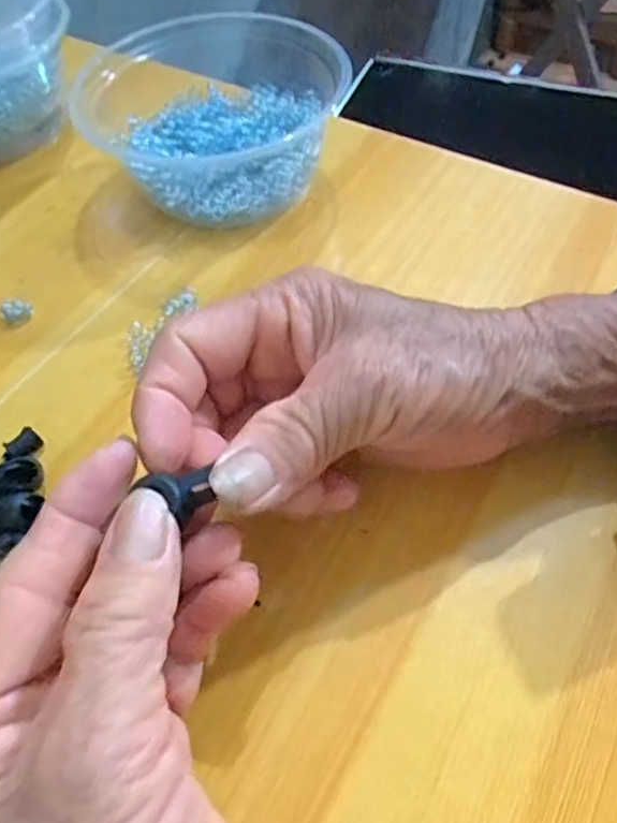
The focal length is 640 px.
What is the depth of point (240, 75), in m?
0.307
